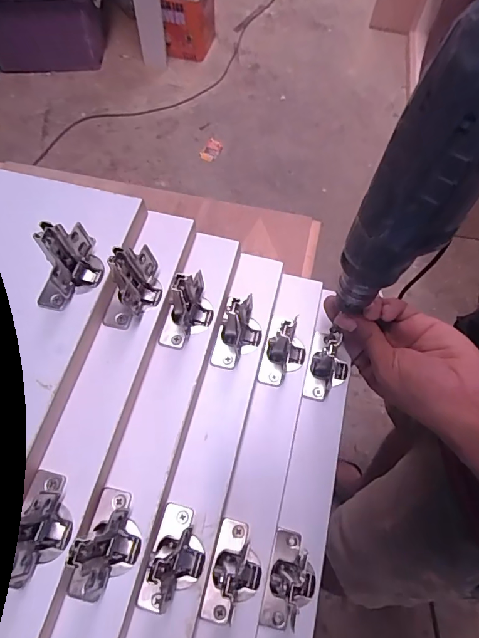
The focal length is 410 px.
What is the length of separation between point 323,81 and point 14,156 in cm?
139.0

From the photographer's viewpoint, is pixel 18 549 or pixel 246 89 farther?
pixel 246 89

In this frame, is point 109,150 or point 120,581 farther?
point 109,150

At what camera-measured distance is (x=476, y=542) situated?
15.41 inches

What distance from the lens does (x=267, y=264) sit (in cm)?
37.9

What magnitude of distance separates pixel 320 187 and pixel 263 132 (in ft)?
1.184

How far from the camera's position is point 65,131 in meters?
1.759

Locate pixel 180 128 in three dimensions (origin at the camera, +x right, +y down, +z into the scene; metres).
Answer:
(-0.253, -0.820, 1.758)

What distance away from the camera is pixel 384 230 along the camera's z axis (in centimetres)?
25.3

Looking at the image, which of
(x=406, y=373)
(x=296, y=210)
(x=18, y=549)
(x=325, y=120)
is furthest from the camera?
(x=325, y=120)

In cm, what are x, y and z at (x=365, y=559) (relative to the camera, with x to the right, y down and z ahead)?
(16.7, 31.8, 53.9)

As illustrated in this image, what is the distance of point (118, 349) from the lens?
30.8 centimetres

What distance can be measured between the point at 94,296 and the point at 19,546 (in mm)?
165

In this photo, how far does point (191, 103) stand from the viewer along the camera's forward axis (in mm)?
1822

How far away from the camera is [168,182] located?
1622mm

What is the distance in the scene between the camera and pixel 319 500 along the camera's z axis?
33.2 cm

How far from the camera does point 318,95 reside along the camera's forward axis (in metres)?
1.849

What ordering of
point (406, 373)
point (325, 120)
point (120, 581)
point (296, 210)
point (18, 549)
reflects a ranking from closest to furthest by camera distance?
1. point (18, 549)
2. point (120, 581)
3. point (406, 373)
4. point (296, 210)
5. point (325, 120)

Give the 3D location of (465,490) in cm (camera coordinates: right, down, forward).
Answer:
(23.4, 17.8, 42.2)

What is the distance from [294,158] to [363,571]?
5.038 feet

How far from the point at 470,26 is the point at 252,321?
0.241 meters

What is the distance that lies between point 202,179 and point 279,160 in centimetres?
33.4

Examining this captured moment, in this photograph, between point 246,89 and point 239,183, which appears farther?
point 246,89
